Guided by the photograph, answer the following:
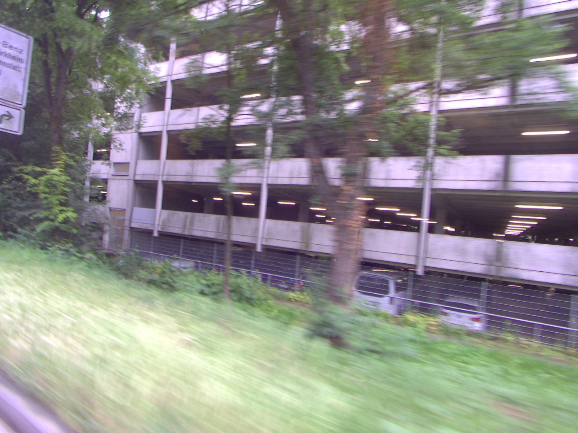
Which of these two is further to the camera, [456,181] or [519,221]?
[519,221]

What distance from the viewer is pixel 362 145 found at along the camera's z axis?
5511 millimetres

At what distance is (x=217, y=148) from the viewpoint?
24.7 metres

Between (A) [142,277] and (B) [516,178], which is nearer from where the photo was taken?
(B) [516,178]

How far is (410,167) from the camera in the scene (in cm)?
1387

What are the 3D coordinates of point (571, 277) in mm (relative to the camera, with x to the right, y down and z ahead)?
(8908, 1861, 11097)

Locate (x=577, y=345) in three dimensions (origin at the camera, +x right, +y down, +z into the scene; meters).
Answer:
(10.79, 4.66, 13.11)

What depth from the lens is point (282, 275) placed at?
16.7 metres

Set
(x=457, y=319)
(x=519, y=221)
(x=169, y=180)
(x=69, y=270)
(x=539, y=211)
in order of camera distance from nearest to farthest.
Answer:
(x=69, y=270) → (x=457, y=319) → (x=539, y=211) → (x=169, y=180) → (x=519, y=221)

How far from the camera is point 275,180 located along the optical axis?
55.9 ft

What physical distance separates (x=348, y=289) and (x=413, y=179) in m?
9.69

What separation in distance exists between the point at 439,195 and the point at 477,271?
3092 millimetres

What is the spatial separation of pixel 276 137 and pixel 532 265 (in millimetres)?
10503

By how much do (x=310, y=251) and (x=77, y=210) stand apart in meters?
9.22

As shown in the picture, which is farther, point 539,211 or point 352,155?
point 539,211

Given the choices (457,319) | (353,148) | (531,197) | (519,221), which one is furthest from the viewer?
(519,221)

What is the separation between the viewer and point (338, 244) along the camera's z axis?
5.57 m

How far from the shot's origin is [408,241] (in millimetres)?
13757

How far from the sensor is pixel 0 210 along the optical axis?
36.8 ft

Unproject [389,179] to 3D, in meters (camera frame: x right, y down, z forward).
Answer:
(4.02, -1.41, 14.22)

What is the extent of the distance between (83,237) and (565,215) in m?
19.3

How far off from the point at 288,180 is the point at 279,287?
4.87 m

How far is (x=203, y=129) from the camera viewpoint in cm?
961
